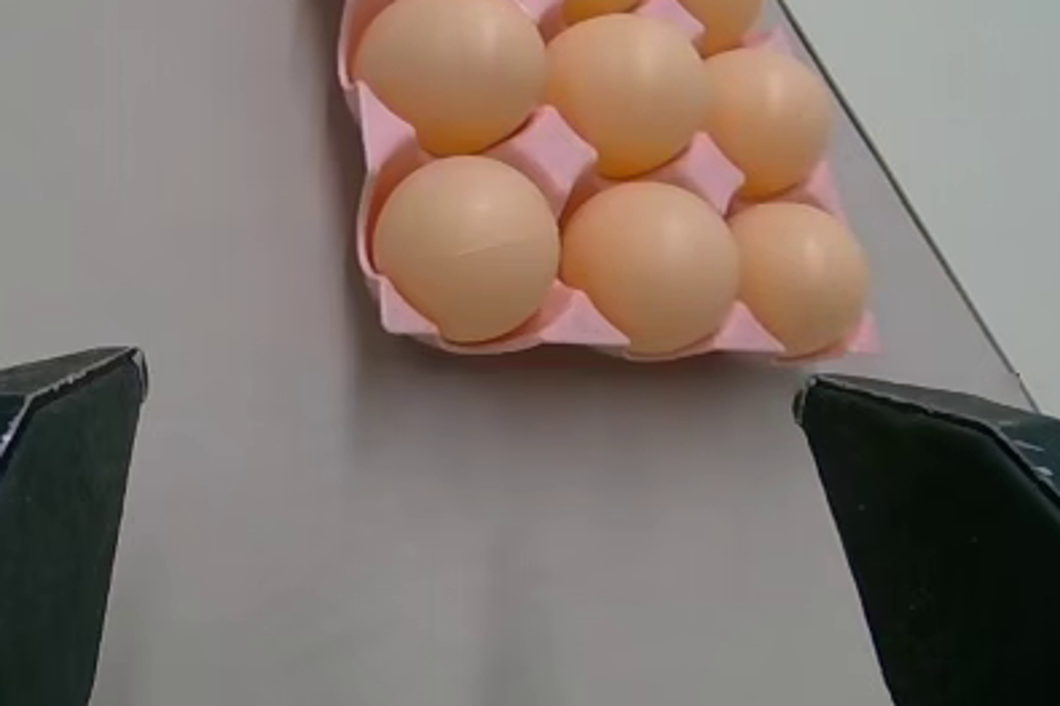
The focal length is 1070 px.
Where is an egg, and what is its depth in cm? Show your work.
Position in the image: (462, 237)
Opposite edges: (406, 178), (539, 311)
Size in pixels = √((539 - 406)² + (311 - 178)²) = 188 px
True size ≈ 3.9 cm
Distance from the camera = focal length · true size / size in pixels = 1070 · 3.9 / 188 = 22.2 cm
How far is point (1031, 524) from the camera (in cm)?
6.9
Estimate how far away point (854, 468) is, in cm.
9.3
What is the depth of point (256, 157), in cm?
24.7
